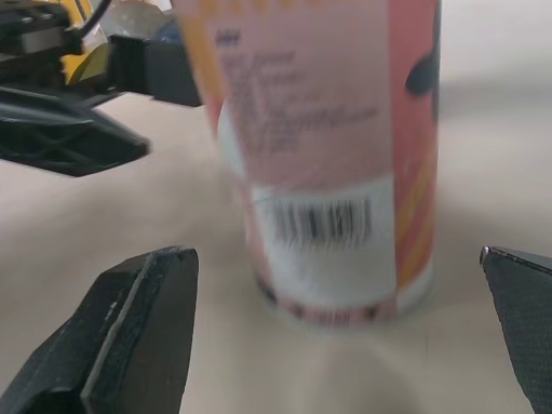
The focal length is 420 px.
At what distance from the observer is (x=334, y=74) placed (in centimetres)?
8.7

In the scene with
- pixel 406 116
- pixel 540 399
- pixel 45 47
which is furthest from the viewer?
pixel 45 47

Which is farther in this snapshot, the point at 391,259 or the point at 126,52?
the point at 126,52

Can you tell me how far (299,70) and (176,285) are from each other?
1.95 inches

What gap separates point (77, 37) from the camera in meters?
0.195

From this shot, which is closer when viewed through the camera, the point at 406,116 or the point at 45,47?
the point at 406,116

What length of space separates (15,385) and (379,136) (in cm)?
8.1

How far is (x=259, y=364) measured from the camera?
128 millimetres

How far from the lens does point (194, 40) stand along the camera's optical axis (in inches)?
3.78

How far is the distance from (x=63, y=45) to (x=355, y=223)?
0.162 meters

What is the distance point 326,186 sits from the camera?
103mm

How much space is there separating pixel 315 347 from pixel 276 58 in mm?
85

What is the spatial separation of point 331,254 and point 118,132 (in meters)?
0.077

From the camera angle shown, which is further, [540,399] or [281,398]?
[281,398]

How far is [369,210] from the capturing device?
108mm

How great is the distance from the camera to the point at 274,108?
94 mm

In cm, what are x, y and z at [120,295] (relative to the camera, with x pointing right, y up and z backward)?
(-2.5, -1.4, -7.0)

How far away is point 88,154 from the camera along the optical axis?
0.136 metres

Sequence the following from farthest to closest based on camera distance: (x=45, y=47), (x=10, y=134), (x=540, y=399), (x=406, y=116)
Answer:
1. (x=45, y=47)
2. (x=10, y=134)
3. (x=406, y=116)
4. (x=540, y=399)

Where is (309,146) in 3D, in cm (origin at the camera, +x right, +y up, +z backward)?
(0.8, 1.4, -9.7)

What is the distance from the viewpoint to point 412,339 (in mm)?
122

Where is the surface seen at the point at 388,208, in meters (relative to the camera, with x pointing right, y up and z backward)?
(0.029, 0.000, -0.109)

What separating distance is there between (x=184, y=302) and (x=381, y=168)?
0.055m
